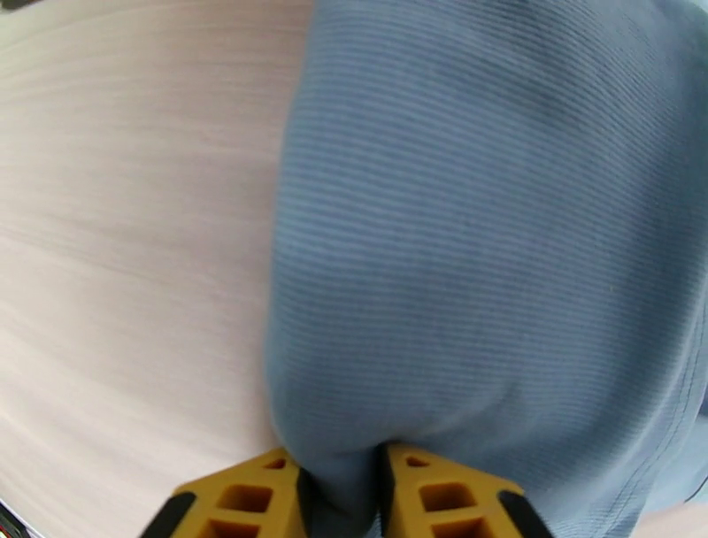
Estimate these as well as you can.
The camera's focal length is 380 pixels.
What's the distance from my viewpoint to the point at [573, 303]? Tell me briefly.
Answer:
Relative to the camera, the point at [573, 303] sits at a depth of 2.9 in.
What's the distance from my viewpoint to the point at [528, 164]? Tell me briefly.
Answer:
Relative to the camera, the point at [528, 164] sits at a depth of 2.7 in.
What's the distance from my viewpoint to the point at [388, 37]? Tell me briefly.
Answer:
Relative to the camera, the point at [388, 37] sits at a depth of 2.4 in.
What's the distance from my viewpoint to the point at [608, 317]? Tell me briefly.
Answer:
Relative to the camera, the point at [608, 317] sits at a depth of 2.9 in.
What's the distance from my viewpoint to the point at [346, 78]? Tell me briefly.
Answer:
Relative to the camera, the point at [346, 78] sits at a depth of 2.5 in.
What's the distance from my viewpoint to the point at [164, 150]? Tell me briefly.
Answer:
Relative to the camera, the point at [164, 150] sits at a depth of 3.1 in.
